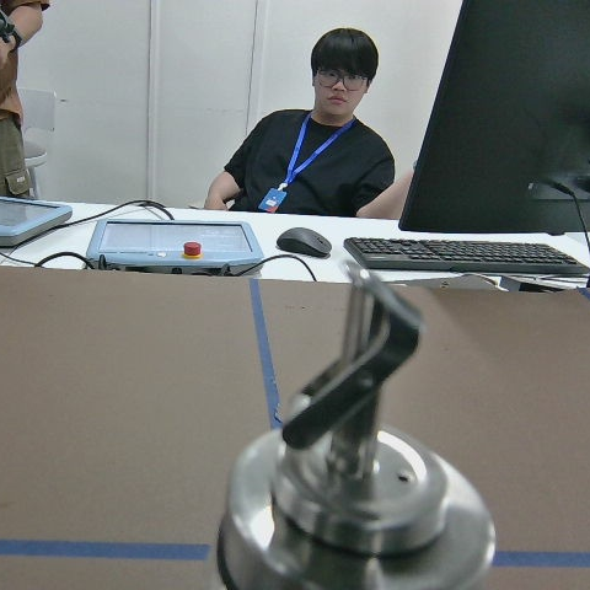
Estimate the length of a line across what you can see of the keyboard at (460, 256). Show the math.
Real size ≈ 44.4 cm
Edges: (350, 253), (576, 260)
Apparent size = √((576 - 350)² + (260 - 253)²) = 226 px
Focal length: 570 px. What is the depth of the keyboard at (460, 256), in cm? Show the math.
Distance from the camera = focal length × real size / apparent size = 570 × 44.4 / 226 = 112.0 cm
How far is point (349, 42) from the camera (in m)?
1.64
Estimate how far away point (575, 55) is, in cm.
69.9
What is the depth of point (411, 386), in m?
0.47
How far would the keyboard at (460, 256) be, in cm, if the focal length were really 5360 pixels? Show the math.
Distance from the camera = focal length × real size / apparent size = 5360 × 44.4 / 226 = 1053.0 cm
